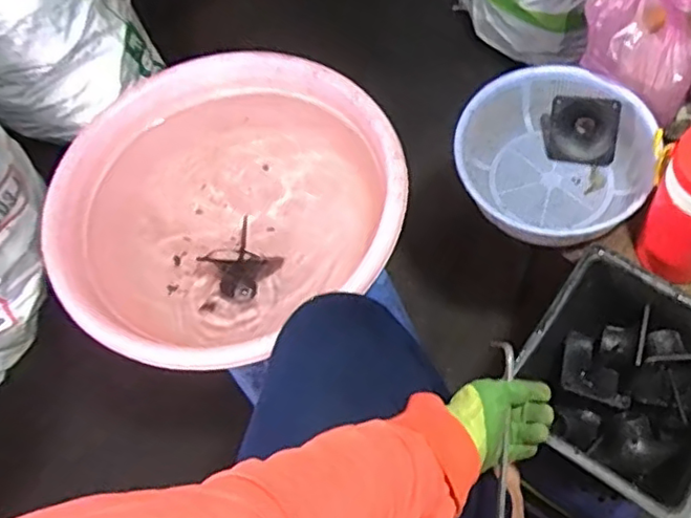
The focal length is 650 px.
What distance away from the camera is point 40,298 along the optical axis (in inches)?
57.09

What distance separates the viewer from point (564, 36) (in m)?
1.29

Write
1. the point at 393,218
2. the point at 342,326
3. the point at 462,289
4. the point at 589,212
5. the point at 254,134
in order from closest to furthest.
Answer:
the point at 342,326 < the point at 393,218 < the point at 589,212 < the point at 254,134 < the point at 462,289

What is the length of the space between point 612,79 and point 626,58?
0.04 metres

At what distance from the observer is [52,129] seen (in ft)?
5.22

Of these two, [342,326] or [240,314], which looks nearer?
[342,326]

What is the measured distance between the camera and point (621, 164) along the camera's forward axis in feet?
2.83

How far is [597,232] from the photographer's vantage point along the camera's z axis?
76.2 centimetres

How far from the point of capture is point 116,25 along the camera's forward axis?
1475 mm

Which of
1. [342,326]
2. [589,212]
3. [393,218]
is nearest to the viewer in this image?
[342,326]

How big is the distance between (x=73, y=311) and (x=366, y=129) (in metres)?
0.40

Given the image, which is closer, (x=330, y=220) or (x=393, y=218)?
(x=393, y=218)

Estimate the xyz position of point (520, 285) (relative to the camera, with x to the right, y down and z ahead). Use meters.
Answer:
(0.326, 0.050, 1.168)

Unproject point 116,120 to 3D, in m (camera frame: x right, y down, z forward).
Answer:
(-0.287, -0.178, 0.911)

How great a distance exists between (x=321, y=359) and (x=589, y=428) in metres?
0.40

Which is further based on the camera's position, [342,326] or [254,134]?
[254,134]

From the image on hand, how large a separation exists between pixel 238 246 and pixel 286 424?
360 mm

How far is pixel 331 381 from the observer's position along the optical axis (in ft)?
2.00

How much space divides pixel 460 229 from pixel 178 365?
718 mm

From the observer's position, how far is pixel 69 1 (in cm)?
144.4

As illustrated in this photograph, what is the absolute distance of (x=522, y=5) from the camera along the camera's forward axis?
1.28 m

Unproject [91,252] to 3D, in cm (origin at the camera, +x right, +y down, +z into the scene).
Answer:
(-31.3, -0.7, 89.0)

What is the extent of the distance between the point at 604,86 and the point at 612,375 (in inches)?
15.60
